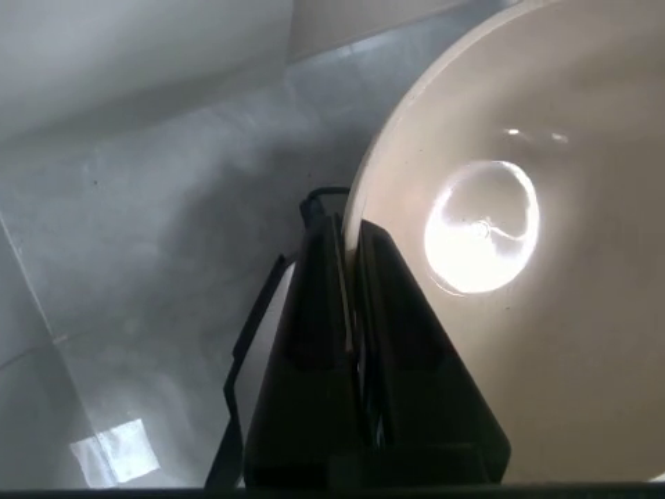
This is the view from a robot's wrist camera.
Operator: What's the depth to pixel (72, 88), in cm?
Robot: 33.4 centimetres
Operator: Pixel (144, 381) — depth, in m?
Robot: 0.653 metres
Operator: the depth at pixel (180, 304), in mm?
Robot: 648 millimetres
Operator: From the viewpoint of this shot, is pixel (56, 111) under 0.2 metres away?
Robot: No
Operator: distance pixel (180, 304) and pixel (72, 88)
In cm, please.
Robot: 37.4 centimetres
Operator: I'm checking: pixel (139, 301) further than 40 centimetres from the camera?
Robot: Yes
